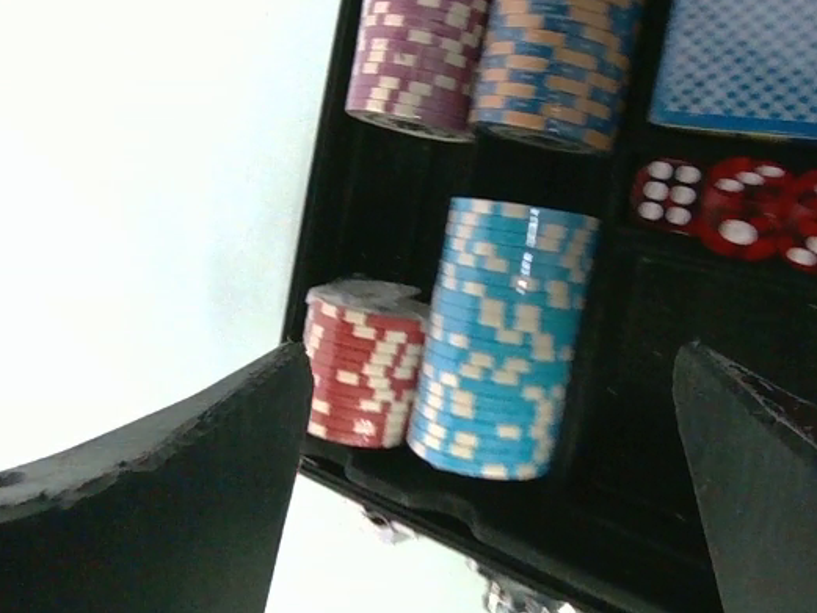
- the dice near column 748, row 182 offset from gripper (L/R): 5.9 centimetres to the right.
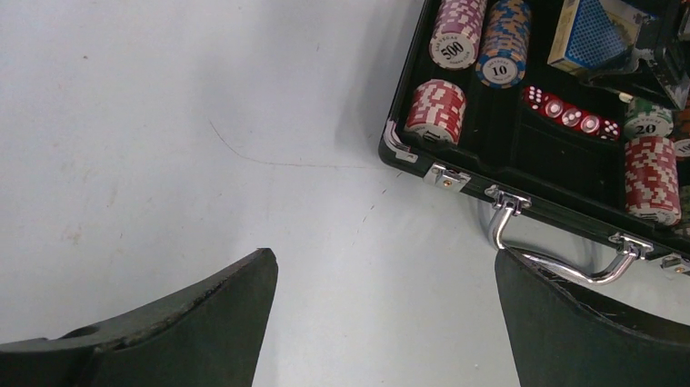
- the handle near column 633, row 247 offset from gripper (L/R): 18.4 centimetres to the right.
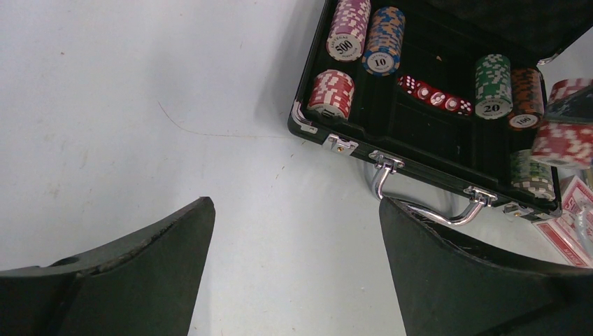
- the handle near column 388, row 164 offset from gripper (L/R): 8.5 centimetres to the right.
